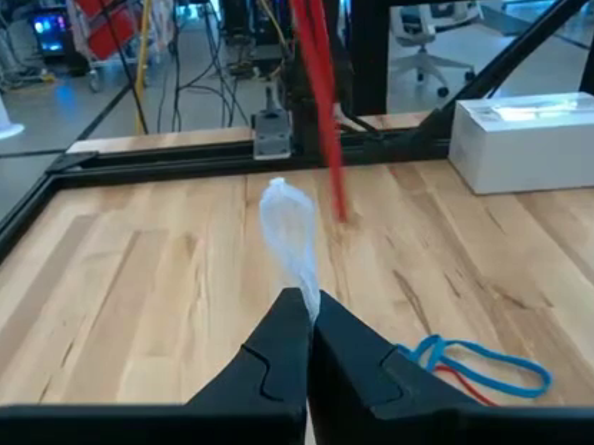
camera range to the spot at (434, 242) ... 48.1 cm.
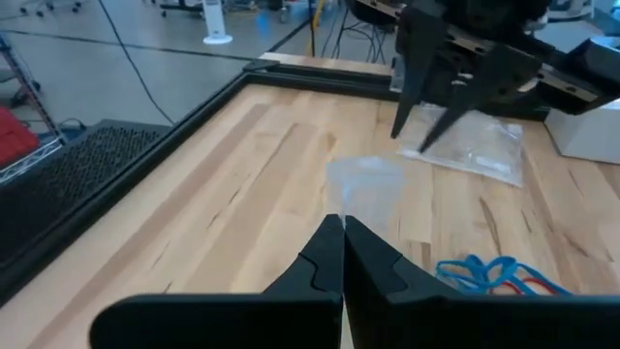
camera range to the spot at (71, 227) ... 32.5 cm.
